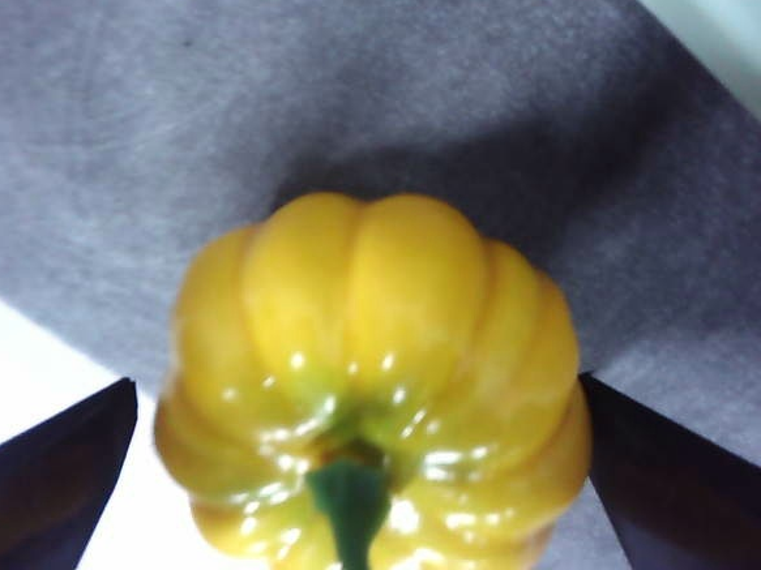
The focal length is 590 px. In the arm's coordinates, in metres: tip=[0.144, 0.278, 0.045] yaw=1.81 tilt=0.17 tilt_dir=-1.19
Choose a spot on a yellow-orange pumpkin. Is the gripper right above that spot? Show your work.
Yellow-orange pumpkin: pixel (370, 337)
Going straight down, the gripper lands at: (358, 396)
Error right in the picture ≈ 0.005 m
Error up in the picture ≈ 0.030 m
Picture right, in the arm's axes = (cos(yaw), sin(yaw)) = (cos(1.81), sin(1.81)) = (-0.237, 0.972)
Picture up, in the arm's axes = (-sin(yaw), cos(yaw)) = (-0.972, -0.237)
Move = error right · picture right + error up · picture up = 0.005 · (-0.237, 0.972) + 0.030 · (-0.972, -0.237) = (-0.030, -0.002) m
Goal = tip + move = (0.144, 0.278) + (-0.030, -0.002) = (0.114, 0.276) m
Distance to move = √((-0.030)² + (-0.002)²) = 0.030 m
Lined up (within 0.02 m)? 0.030 ≥ 0.02, so no
